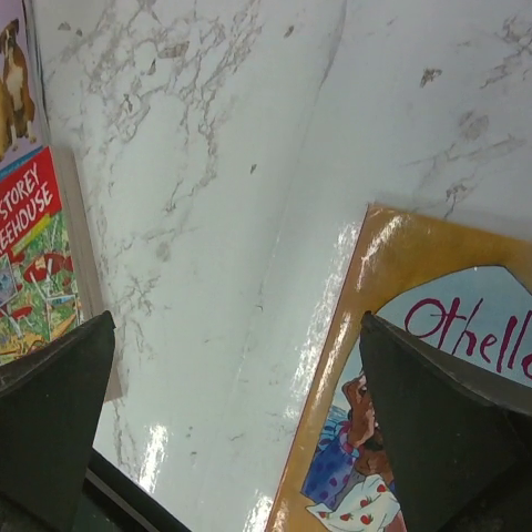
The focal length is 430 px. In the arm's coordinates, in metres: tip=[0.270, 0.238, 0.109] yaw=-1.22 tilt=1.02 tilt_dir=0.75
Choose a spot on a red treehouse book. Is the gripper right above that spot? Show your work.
Red treehouse book: at (36, 304)
Spot straight below the gripper: (333, 312)
Gap right in the image ≈ -0.242 m
Gap up in the image ≈ 0.000 m
Image right, in the arm's axes = (cos(yaw), sin(yaw)) = (cos(-1.22), sin(-1.22)) = (0.344, -0.939)
Image up, in the arm's axes = (-sin(yaw), cos(yaw)) = (0.939, 0.344)
Move = gap right * image right + gap up * image up = -0.242 * (0.344, -0.939) + 0.000 * (0.939, 0.344) = (-0.083, 0.227) m
New position = tip + move = (0.270, 0.238) + (-0.083, 0.227) = (0.187, 0.465) m
Distance to move = sqrt((-0.083)^2 + 0.227^2) = 0.242 m
Lined up (within 0.02 m)? 0.242 >= 0.02, so no
